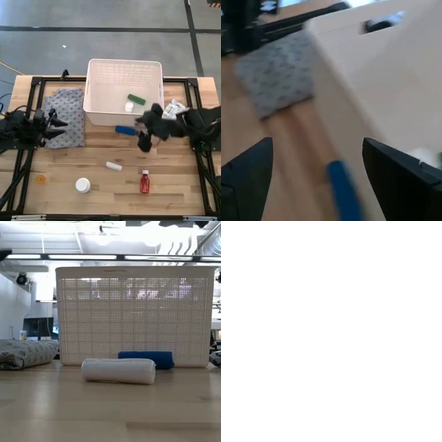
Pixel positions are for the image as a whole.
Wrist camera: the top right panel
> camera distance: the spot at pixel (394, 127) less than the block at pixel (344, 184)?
Nope
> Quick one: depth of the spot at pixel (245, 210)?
Roughly 63 millimetres
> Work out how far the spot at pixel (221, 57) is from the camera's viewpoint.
Roughly 537 millimetres
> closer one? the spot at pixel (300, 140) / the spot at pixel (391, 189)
The spot at pixel (391, 189)
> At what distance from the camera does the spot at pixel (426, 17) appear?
Roughly 419 millimetres
